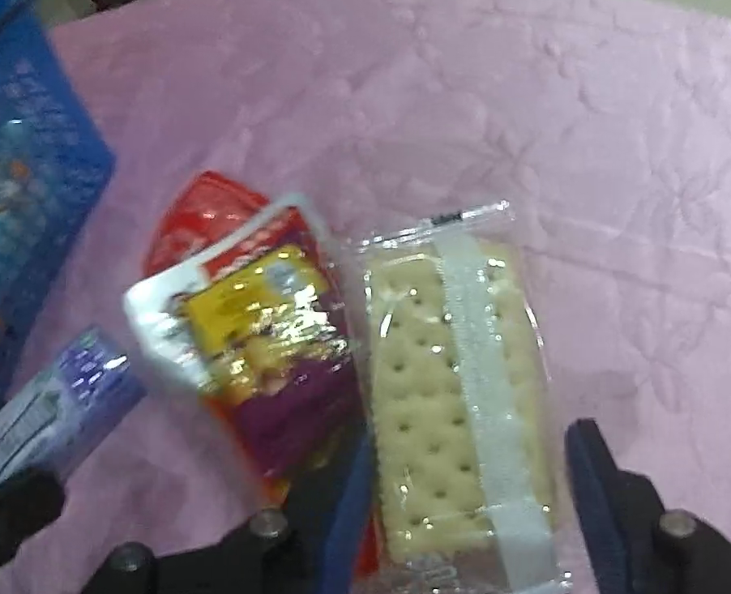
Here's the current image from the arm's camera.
Question: what depth is the surface at (588,40) at
Answer: Around 23.3 centimetres

Question: Depth reading at the surface at (406,324)?
Answer: Around 12.6 centimetres

Question: The surface at (391,363) — depth?
Answer: Around 12.2 centimetres

Question: Estimate how far from the lens the surface at (653,263) is.
Answer: Around 17.1 centimetres

Question: How far off is the surface at (588,40) from the surface at (391,363)?
Answer: Around 22.7 centimetres

Question: Along the viewing direction, how far away is the surface at (730,483)?
Answer: Around 12.8 centimetres

